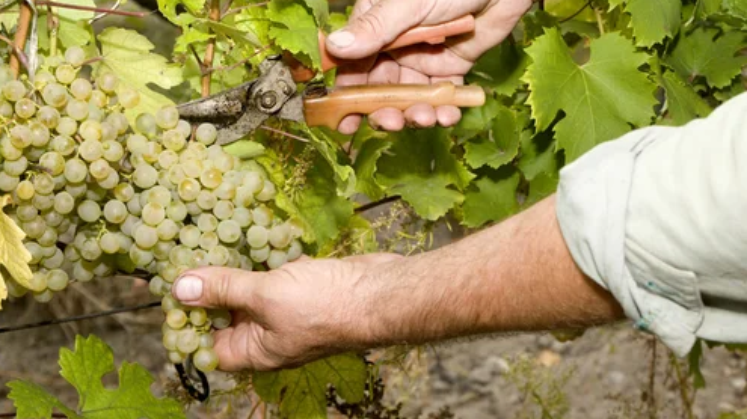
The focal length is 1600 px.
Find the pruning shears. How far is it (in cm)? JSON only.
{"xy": [326, 100], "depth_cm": 111.2}
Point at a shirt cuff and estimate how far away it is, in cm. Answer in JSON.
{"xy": [613, 247], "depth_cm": 92.0}
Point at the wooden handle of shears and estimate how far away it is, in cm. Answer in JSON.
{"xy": [387, 98], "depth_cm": 113.1}
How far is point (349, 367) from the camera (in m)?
1.268
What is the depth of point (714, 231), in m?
0.878
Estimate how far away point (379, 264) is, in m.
1.097
